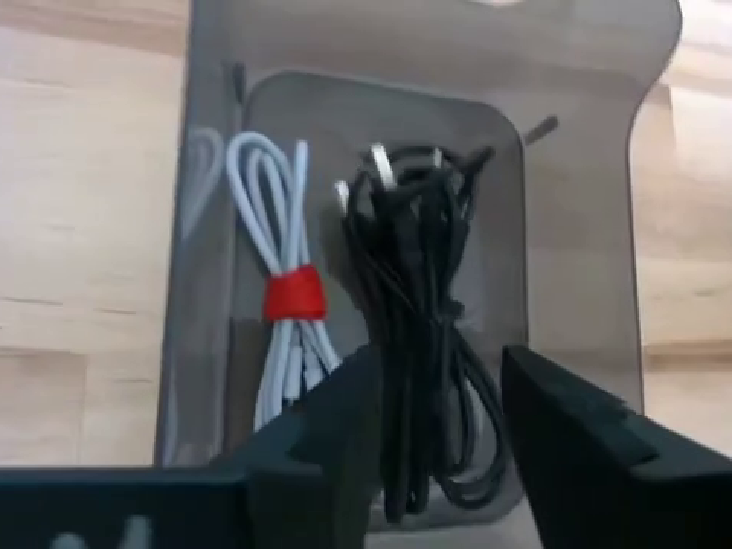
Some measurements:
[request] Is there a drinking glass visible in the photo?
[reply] No, there is not.
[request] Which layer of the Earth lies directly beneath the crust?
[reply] The mantle.
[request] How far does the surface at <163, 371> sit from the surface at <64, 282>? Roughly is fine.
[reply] approx. 4 centimetres
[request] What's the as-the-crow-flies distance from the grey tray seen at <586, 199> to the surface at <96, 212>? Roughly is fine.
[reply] approx. 20 centimetres
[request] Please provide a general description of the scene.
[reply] A translucent grey bin rests on a light wooden surface and holds bundles of white and black cables. The dark fingers of a gripper extend into view from the lower edge of the photo.
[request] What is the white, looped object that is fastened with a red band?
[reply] It is a bundled white cable.
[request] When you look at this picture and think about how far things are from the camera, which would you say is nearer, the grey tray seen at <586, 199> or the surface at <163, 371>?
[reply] the surface at <163, 371>
